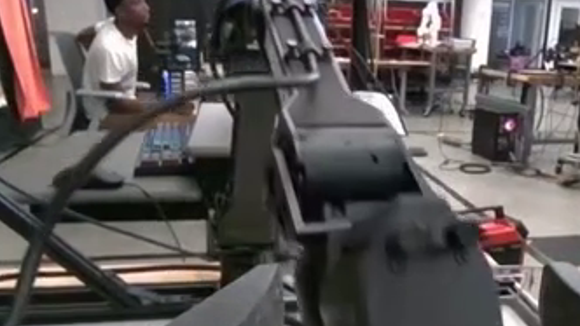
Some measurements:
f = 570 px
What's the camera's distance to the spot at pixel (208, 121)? 126.5 cm.
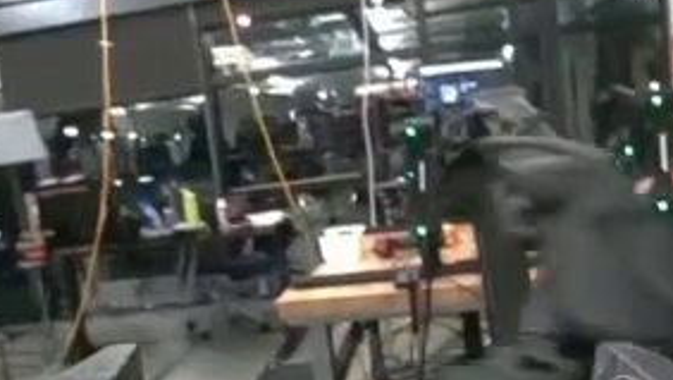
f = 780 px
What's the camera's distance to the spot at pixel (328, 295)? 208.4 cm.
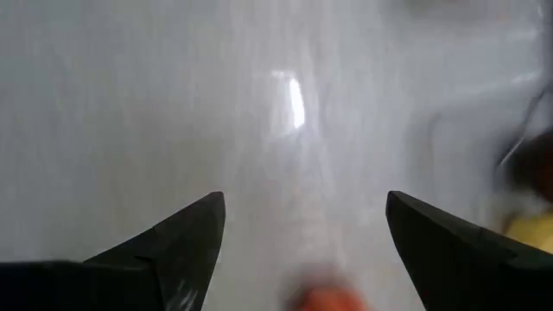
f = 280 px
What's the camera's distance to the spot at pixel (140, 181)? 24.4 cm.
